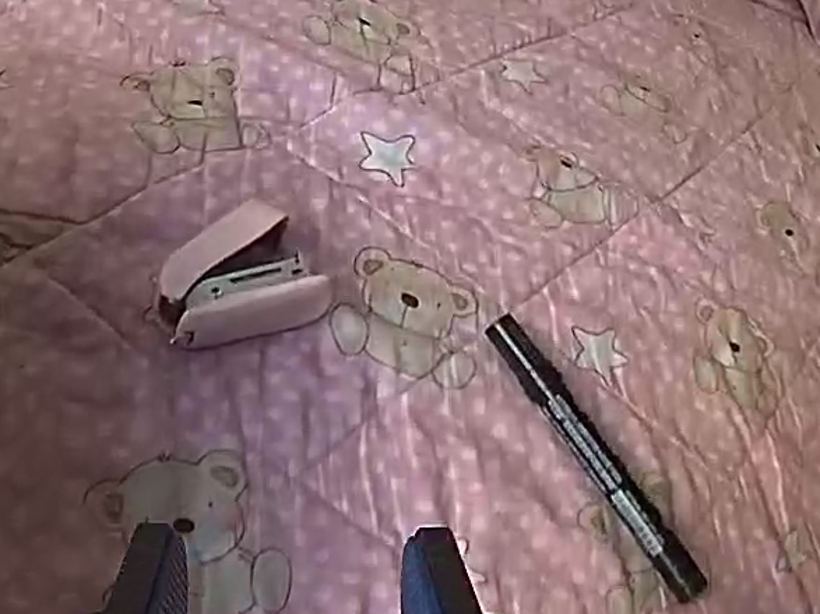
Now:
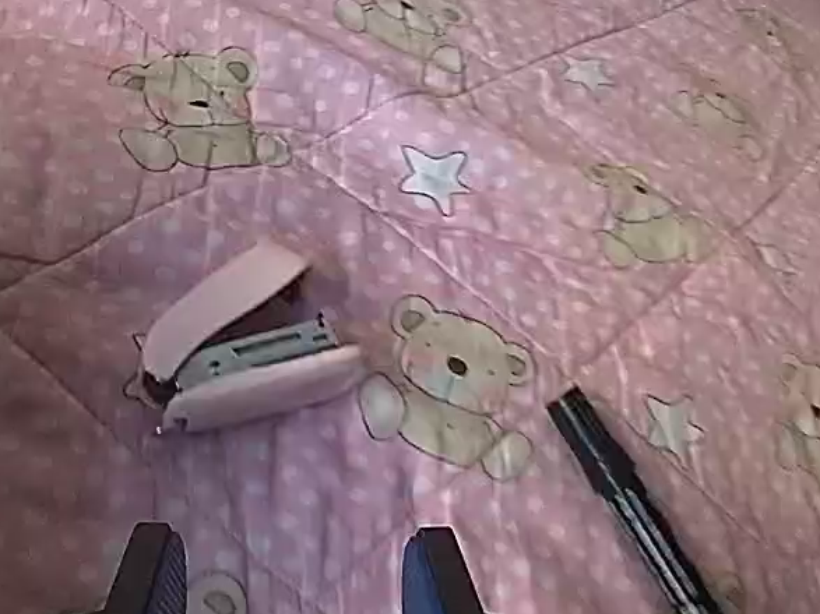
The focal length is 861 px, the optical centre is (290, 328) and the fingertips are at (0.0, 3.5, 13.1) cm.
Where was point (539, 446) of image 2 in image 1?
[481, 363]
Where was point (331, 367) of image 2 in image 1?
[306, 290]
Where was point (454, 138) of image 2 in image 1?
[404, 125]
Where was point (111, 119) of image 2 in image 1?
[125, 114]
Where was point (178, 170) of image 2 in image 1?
[180, 152]
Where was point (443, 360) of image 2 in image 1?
[398, 295]
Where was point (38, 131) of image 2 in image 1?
[68, 123]
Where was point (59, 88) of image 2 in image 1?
[82, 90]
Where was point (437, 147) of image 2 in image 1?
[390, 132]
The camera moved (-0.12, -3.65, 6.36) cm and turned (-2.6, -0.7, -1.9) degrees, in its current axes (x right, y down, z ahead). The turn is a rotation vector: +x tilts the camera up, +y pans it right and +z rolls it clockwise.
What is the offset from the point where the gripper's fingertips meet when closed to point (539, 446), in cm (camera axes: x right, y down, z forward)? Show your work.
In image 1: (481, 363)
Lens distortion: small
Without the rotation = (481, 363) rotated by (2.6, 0.7, 1.9) degrees = (491, 330)
Shift in y = 330 - 446 = -116 px
Pixels from centre = 330 - 328 = 2 px
Depth = (focal length · move down - pixels from centre · move ahead) / shift = (861 · (-3.65) - 2 · 6.36) / (-116) = (-3142.65 - 12.72) / (-116) = -3155.37 / (-116) = 27.2 cm
Right of the camera ≈ 8.2 cm
Down from the camera ≈ 3.9 cm
Offset = (right, down, depth) - fingertips = (8.2, 3.9, 27.2) - (0.0, 3.5, 13.1) = (8.2, 0.4, 14.1) cm
If I closed now, would that point be between the fingertips? no
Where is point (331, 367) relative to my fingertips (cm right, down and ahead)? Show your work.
In image 1: (306, 290)
Lens distortion: small
Without the rotation = (306, 290) rotated by (2.6, 0.7, 1.9) degrees = (318, 251)
Shift in y = 251 - 367 = -116 px
Pixels from centre = 251 - 328 = -77 px
Depth = (focal length · move down - pixels from centre · move ahead) / shift = (861 · (-3.65) - (-77) · 6.36) / (-116) = (-3142.65 - (-489.72)) / (-116) = -2652.93 / (-116) = 22.9 cm
Right of the camera = (x - centre x) · depth / focal length = (331 - 290) · 22.9 / 861 = 1.1 cm
Down from the camera = (y - centre y) · depth / focal length = (367 - 328) · 22.9 / 861 = 1.0 cm
Offset = (right, down, depth) - fingertips = (1.1, 1.0, 22.9) - (0.0, 3.5, 13.1) = (1.1, -2.5, 9.8) cm
If I closed now, would that point be between the fingertips? no
